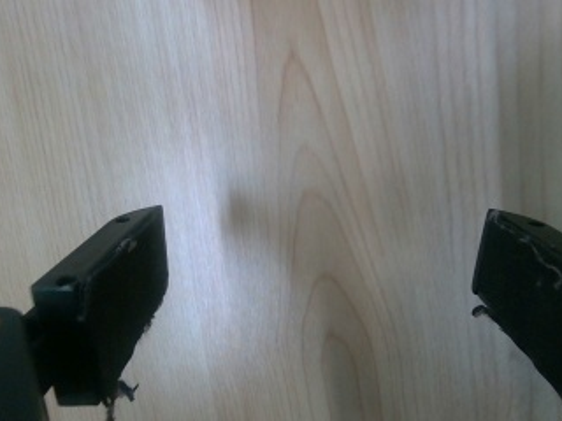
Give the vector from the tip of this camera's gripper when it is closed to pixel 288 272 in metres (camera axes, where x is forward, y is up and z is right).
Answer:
(0.022, -0.015, -0.006)

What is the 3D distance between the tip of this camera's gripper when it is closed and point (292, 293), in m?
0.03

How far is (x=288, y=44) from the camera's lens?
127 millimetres

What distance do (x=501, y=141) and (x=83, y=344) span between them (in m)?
0.13

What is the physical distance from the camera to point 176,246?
0.14 meters

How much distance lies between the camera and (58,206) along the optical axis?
0.456ft

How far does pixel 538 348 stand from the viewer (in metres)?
0.07

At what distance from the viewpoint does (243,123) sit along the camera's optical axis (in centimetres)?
13.1

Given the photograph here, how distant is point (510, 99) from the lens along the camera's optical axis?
4.85 inches

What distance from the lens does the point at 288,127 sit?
0.13 meters

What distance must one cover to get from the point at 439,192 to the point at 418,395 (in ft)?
0.24

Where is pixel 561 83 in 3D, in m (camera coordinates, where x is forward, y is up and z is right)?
(0.122, 0.041, 0.090)

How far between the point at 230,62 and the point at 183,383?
4.60 inches

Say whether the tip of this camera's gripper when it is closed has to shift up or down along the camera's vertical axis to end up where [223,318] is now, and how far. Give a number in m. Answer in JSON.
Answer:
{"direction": "down", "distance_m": 0.033}

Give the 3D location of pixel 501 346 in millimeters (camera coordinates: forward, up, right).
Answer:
(132, -47, 77)

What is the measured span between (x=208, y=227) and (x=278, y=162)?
34 millimetres

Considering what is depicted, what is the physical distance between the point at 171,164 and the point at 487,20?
0.376 ft

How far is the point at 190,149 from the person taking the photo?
0.13 m

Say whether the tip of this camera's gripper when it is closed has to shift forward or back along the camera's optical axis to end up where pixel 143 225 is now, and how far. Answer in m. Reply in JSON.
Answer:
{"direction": "back", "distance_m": 0.028}

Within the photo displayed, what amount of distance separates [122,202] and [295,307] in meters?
0.07

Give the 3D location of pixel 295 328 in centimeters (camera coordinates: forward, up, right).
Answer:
(13.6, -4.2, 0.5)

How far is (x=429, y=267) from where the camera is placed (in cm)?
13.1
